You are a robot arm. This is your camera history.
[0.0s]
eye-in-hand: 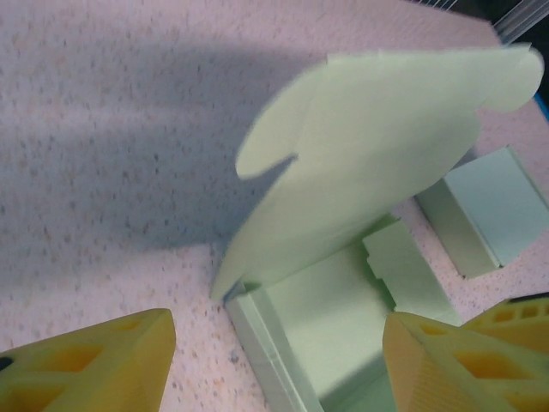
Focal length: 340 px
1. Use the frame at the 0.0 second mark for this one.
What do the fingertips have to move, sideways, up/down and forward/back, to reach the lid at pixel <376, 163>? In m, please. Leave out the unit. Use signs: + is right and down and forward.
(0.05, -0.01, 0.10)
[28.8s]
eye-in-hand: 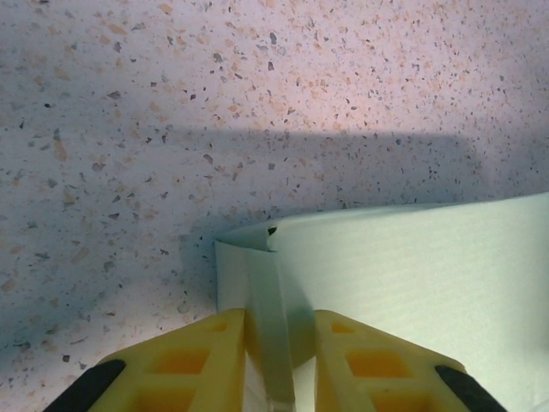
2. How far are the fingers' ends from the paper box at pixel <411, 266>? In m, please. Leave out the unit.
0.05
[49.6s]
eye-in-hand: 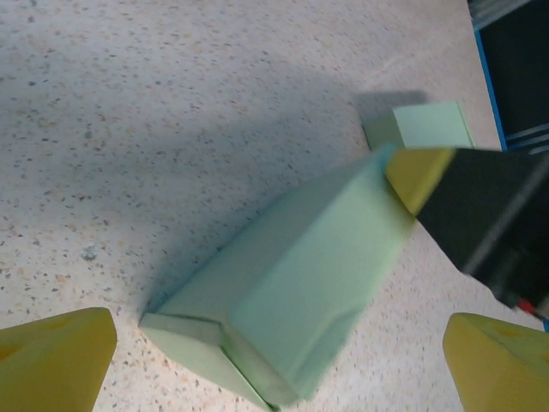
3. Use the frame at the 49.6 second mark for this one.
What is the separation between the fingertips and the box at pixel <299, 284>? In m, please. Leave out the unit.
0.04
